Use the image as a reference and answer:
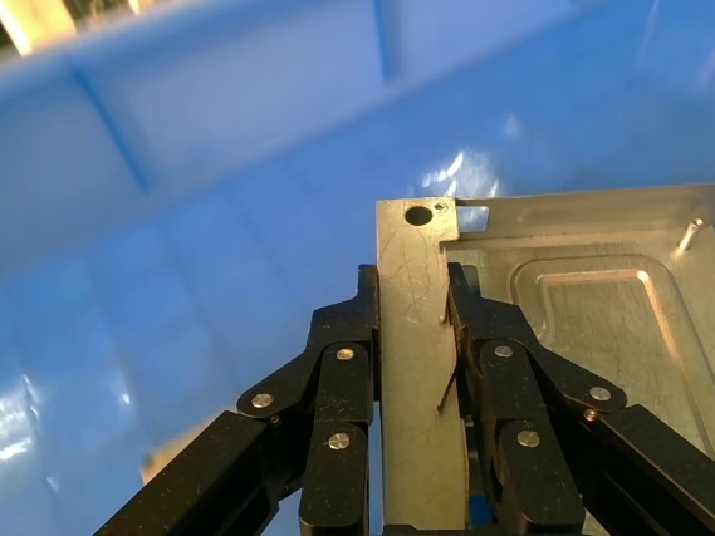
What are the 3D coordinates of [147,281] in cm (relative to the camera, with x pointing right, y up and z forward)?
(-10.0, -0.7, 26.4)

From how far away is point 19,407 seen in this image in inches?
9.06

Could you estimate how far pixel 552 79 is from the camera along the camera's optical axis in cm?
32.7

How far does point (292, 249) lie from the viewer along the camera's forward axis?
0.872 feet

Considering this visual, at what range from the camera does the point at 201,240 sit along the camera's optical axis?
10.92 inches

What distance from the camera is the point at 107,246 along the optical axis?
0.284m

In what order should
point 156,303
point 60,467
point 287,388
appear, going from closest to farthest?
point 287,388
point 60,467
point 156,303

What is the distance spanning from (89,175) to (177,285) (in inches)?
2.75

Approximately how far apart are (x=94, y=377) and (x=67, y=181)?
0.316ft

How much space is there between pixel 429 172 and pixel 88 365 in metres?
0.187

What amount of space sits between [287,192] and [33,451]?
0.162 m

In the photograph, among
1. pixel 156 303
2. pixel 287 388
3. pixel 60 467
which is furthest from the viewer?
pixel 156 303

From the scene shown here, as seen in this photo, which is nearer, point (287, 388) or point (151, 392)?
point (287, 388)

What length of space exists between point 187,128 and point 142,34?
0.164 ft

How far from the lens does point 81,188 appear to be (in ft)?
0.883

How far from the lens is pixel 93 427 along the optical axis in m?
0.220

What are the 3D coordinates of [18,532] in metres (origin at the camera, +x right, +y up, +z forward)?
(-0.122, -0.095, 0.198)

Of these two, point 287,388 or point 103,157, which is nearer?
point 287,388

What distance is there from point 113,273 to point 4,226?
0.053 meters

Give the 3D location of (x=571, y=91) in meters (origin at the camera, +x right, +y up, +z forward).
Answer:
(0.126, 0.105, 0.318)

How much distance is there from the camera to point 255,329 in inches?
9.41

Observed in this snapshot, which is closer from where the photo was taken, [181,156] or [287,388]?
[287,388]

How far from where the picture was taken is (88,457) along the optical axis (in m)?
0.212
